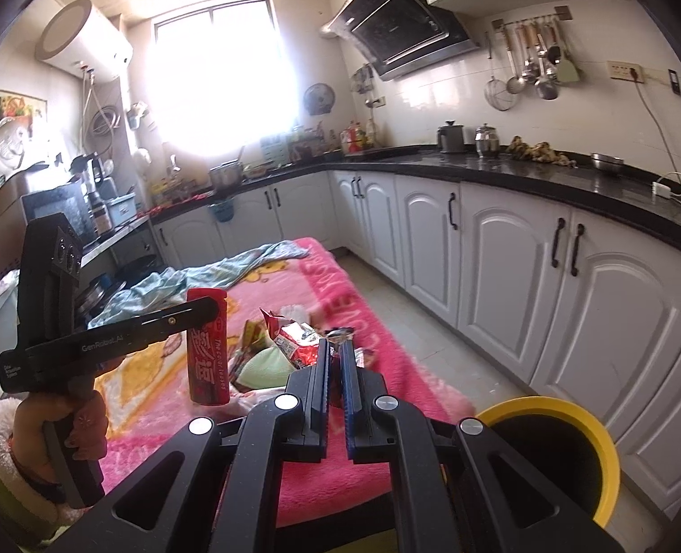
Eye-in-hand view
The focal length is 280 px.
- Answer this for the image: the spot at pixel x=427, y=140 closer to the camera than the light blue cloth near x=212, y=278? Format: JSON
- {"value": false}
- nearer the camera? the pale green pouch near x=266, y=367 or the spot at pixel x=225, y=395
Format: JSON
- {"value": "spot at pixel x=225, y=395"}
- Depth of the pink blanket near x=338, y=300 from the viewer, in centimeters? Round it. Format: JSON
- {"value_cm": 52}
